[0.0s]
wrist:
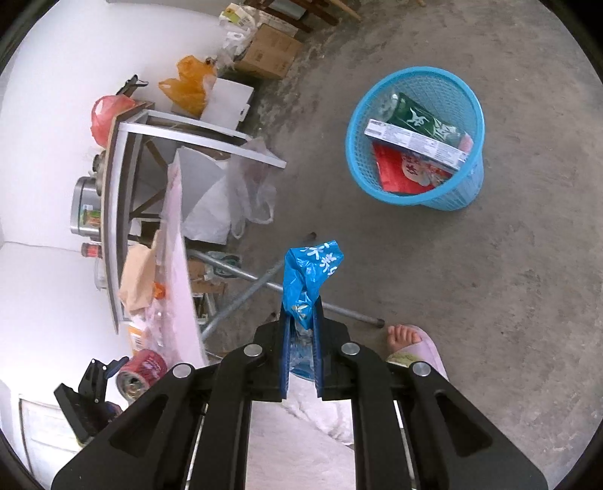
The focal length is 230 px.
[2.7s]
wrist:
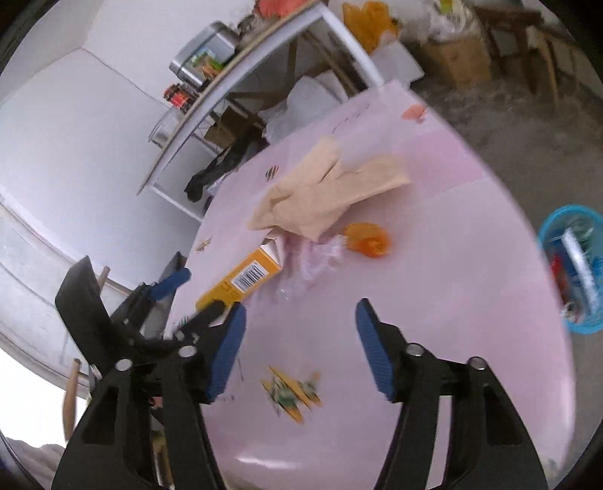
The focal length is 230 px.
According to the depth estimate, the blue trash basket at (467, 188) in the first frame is 11.5 in from the camera.
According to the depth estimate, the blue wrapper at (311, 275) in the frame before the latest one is 4.2 in from the camera.
